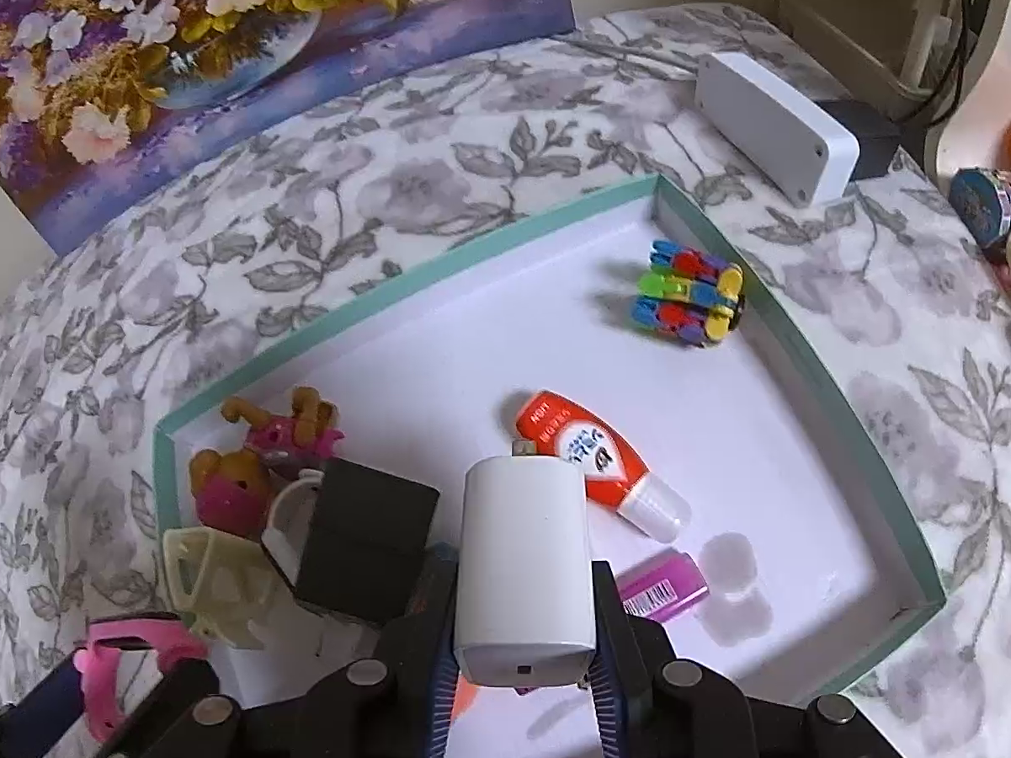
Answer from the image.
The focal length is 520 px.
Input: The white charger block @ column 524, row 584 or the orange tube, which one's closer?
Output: the white charger block
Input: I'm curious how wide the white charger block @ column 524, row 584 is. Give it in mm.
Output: ~26 millimeters
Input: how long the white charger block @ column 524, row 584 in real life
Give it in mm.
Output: ~49 millimeters
